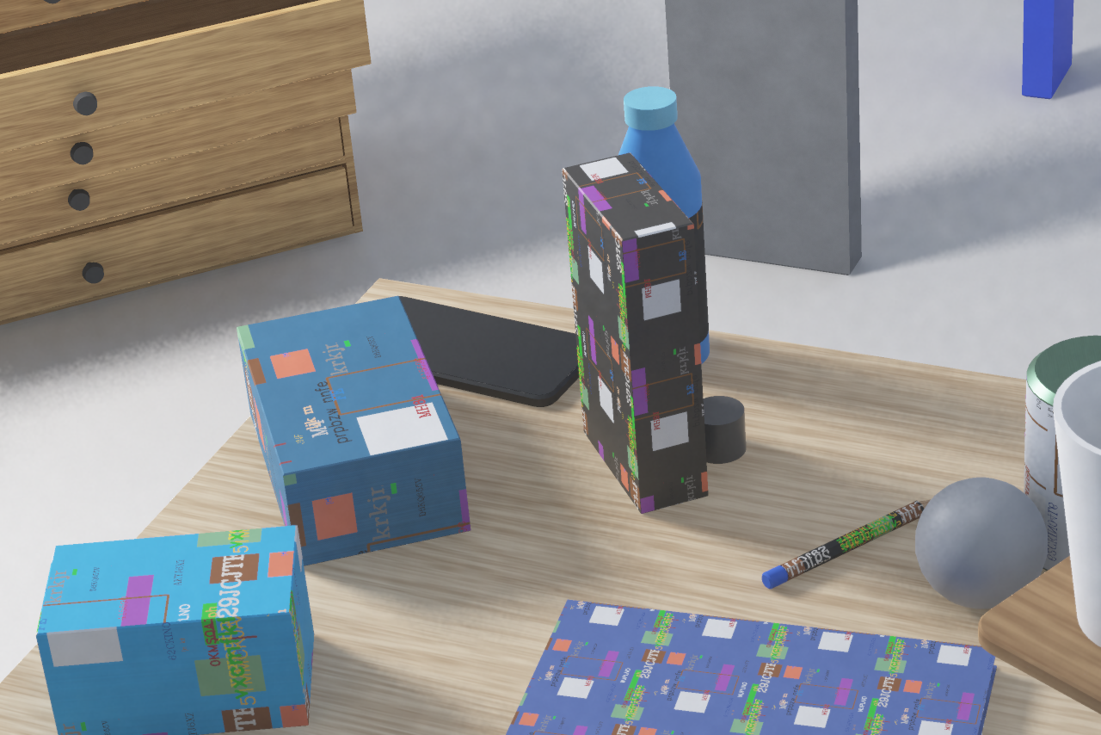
**Question:** Order the point at <142, 655> and the phone near <494, 353> by distance to the camera: which is closest?
**Answer:** The point at <142, 655>.

**Question:** i need the depth for the cylinder near <724, 429>
Roughly is fine.
**Answer:** 1.5 metres.

**Question:** Checking: how far is the box near <178, 634> from my camera right now? Roughly is fine.
**Answer:** 1.3 metres.

**Question:** Estimate how far from the lens the pencil near <843, 544> is. Roughly is fine.
**Answer:** 1.4 metres.

**Question:** Would you say the point at <206, 653> sits under 1.8 metres away from the camera? Write 1 for yes and 0 for no.
**Answer:** 1

**Question:** How far from the camera would you say the point at <149, 644> is? Roughly is fine.
**Answer:** 1.3 metres.

**Question:** Tell me if the point at <953, 596> is beyond 3 metres from the camera. Write 1 for yes and 0 for no.
**Answer:** 0

